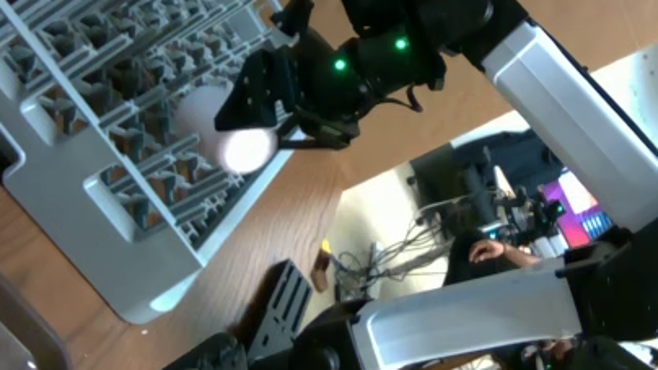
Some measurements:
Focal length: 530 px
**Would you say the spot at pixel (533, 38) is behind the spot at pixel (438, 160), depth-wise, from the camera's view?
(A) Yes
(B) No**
B

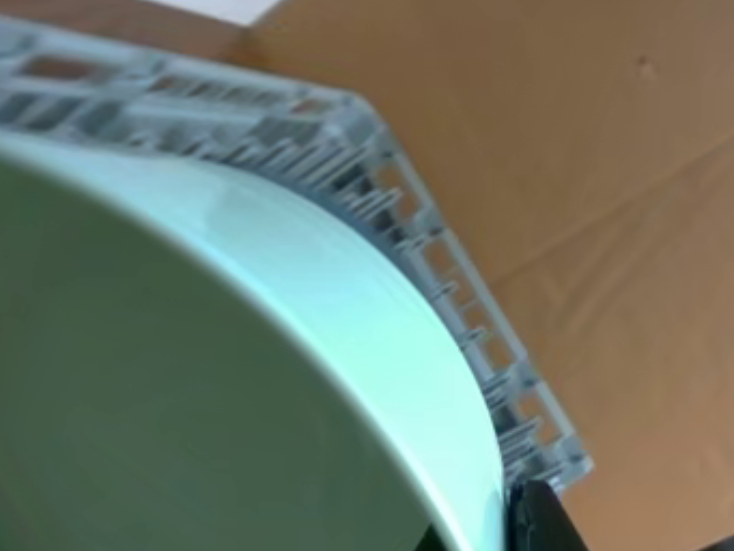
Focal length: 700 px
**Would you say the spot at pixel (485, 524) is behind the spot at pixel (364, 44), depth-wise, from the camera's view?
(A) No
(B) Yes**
A

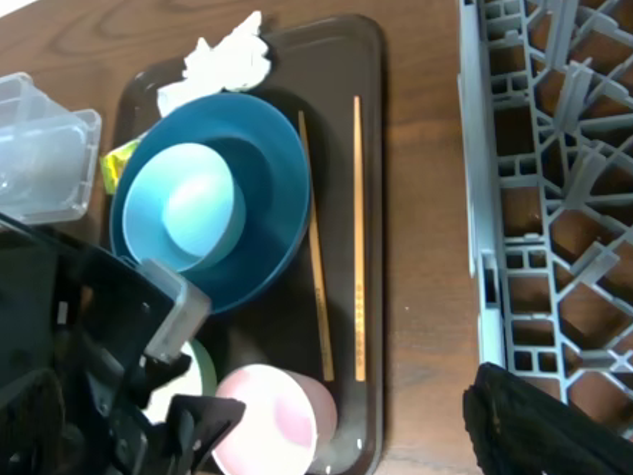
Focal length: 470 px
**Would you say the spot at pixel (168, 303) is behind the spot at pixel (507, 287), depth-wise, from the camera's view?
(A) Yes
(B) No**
B

